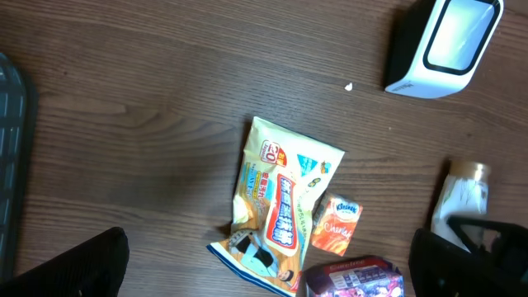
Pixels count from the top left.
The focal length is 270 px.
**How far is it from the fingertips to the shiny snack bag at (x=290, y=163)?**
Approx. 22.9 cm.

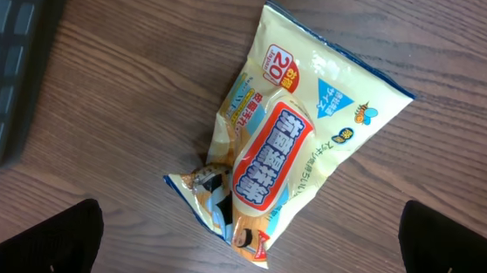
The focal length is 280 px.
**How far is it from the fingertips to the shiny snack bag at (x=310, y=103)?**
Approx. 13.6 cm.

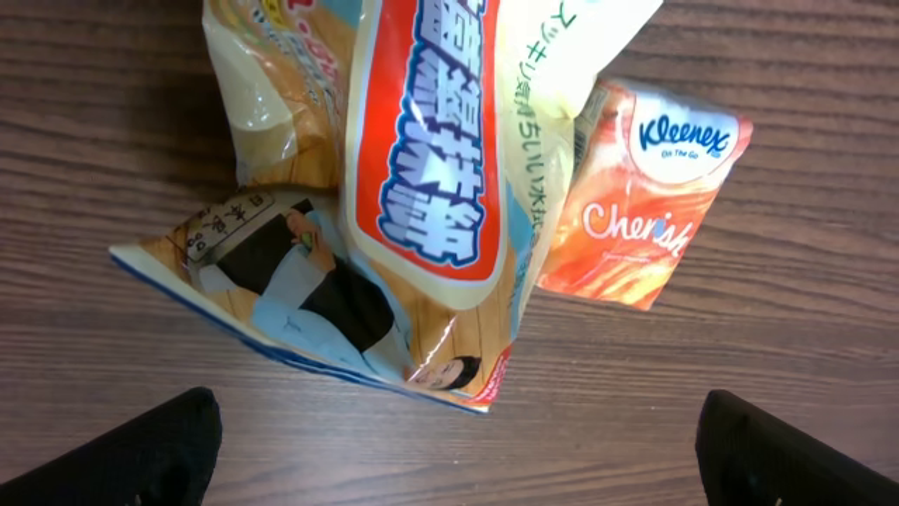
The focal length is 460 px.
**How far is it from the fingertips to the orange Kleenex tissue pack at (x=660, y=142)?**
Approx. 10.5 cm.

